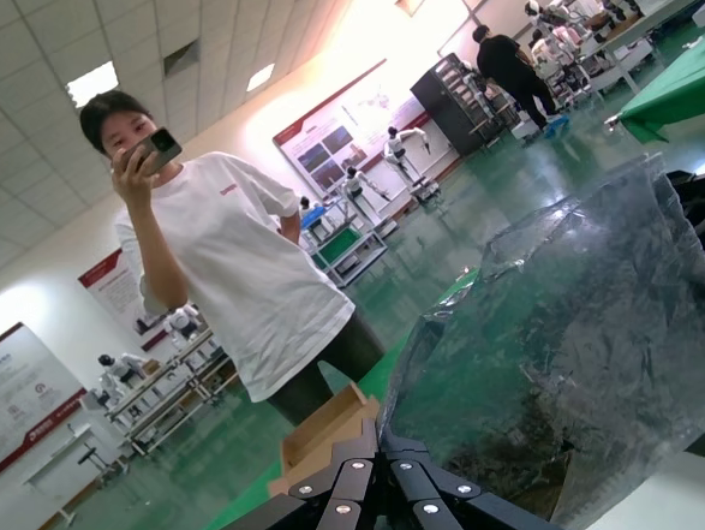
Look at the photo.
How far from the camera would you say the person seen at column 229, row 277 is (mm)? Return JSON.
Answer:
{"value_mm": 1281}
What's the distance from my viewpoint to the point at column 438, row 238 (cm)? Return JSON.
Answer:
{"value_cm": 582.7}
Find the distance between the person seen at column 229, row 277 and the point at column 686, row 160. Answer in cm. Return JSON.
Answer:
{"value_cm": 304.8}
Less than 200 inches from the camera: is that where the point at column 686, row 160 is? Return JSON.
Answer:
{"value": true}
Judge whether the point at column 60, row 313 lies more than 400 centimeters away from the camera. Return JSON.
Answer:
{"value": true}
